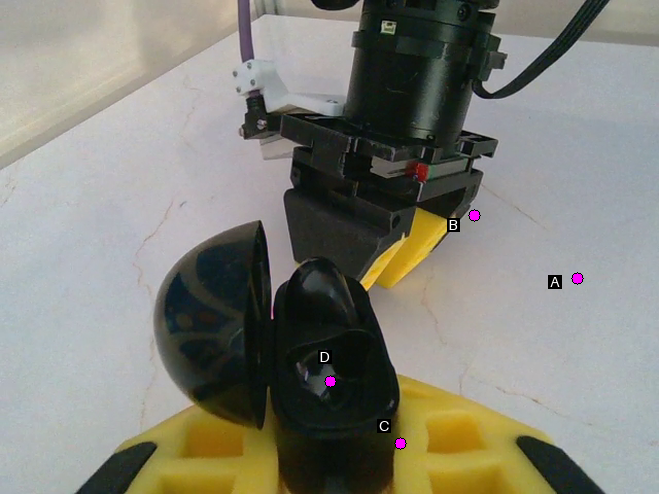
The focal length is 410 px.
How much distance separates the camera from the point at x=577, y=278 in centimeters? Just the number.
24.0
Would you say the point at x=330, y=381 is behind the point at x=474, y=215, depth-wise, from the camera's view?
no
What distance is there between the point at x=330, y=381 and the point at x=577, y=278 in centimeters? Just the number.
22.6
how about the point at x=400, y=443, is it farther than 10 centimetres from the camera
no
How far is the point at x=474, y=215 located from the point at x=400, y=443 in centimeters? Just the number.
24.6
